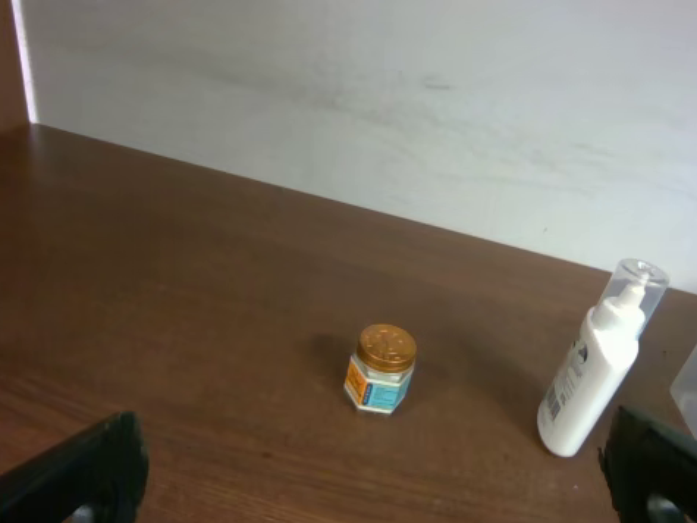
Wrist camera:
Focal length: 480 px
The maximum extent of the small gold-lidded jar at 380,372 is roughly 6.0 centimetres.
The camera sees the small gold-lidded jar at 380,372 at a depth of 30.3 centimetres.
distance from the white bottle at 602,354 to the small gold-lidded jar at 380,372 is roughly 13.4 centimetres
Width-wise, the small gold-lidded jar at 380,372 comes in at 4.1 centimetres.
